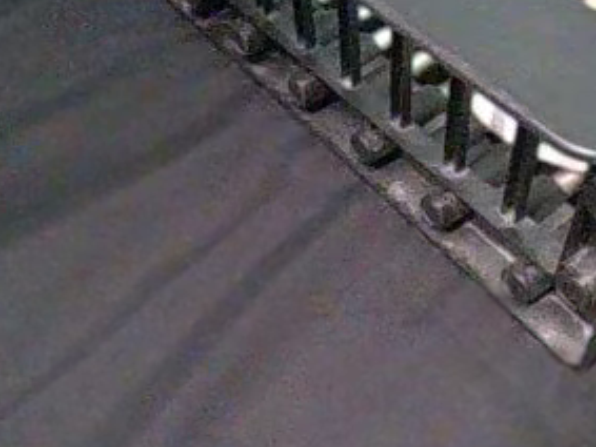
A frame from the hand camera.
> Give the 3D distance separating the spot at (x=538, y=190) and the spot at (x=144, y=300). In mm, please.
114 mm
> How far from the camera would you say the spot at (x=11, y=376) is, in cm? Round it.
22 cm
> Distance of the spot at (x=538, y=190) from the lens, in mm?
228 mm
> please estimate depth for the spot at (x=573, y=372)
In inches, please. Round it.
8 in
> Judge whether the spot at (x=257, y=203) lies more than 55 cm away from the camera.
no
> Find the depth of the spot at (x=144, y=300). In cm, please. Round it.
24 cm
